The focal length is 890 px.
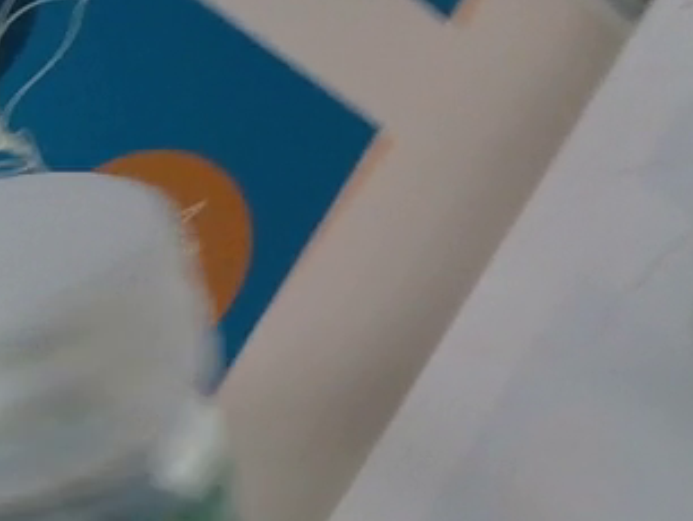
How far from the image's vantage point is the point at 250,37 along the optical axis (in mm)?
723

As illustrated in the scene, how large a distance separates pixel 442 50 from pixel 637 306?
0.311 meters

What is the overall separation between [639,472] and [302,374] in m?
0.349

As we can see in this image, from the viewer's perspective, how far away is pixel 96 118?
2.279ft

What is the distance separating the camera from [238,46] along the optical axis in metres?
0.722

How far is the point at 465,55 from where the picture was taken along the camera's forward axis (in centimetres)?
78.5

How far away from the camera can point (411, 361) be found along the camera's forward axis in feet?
2.658

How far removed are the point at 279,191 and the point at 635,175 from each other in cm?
28.4

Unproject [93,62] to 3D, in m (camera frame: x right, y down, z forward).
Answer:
(-0.194, -0.152, 0.688)

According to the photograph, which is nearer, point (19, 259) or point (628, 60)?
point (19, 259)

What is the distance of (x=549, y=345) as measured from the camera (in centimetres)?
63.0

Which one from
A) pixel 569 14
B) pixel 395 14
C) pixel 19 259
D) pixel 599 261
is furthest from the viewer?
pixel 569 14

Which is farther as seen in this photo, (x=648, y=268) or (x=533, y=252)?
(x=533, y=252)

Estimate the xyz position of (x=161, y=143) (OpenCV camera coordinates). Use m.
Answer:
(-0.147, -0.093, 0.713)

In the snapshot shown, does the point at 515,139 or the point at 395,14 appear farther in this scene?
the point at 515,139

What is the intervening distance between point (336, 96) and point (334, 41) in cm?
4.4

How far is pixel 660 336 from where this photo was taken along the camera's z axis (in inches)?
21.34

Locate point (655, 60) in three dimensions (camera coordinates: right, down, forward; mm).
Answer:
(247, -160, 719)

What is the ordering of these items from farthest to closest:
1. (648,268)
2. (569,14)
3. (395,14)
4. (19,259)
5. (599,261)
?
(569,14)
(395,14)
(599,261)
(648,268)
(19,259)

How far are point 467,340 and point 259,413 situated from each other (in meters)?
0.193

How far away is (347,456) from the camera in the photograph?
803 millimetres

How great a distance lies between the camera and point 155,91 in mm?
706

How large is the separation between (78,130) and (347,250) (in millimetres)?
244
